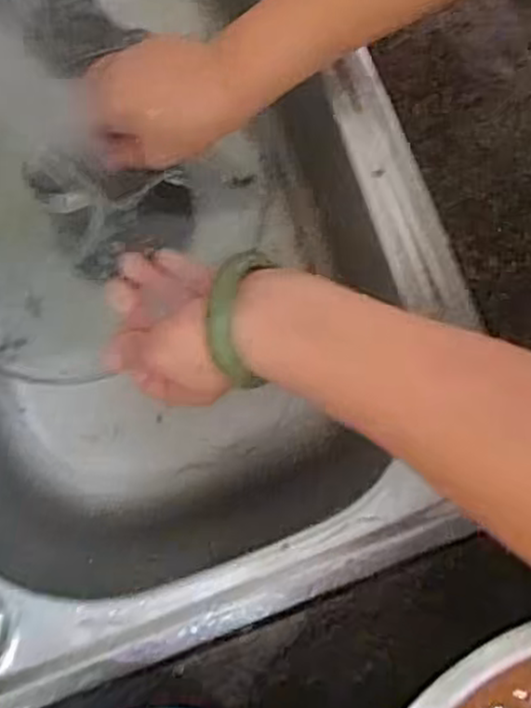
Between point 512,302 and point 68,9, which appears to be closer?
point 512,302

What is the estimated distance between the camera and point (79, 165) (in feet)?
1.420

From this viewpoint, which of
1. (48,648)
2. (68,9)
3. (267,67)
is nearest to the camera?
(267,67)

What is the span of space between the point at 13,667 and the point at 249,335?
216mm

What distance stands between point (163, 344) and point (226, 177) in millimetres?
200

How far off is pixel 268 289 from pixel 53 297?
9.79 inches

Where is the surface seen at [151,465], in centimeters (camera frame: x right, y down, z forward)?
(-8.4, 7.7, 54.4)

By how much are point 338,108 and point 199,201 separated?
0.160 m

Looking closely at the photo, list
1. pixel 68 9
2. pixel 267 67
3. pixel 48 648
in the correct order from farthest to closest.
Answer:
pixel 68 9 → pixel 48 648 → pixel 267 67

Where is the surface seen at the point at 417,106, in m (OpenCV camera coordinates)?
(0.091, -0.148, 0.410)

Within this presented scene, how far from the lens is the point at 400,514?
0.416 metres

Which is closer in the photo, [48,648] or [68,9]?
[48,648]

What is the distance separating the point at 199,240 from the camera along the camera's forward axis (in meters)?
0.539

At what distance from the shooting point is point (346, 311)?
1.127 feet

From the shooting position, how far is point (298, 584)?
41.7cm

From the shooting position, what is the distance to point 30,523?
0.502 m

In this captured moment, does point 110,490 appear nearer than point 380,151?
No

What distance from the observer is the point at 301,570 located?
417mm

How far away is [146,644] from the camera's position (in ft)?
1.349

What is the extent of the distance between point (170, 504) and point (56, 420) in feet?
0.338

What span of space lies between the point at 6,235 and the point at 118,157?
157 millimetres

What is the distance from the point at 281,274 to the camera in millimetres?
372

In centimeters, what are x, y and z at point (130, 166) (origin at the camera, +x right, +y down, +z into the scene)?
(-8.4, -11.7, 42.6)
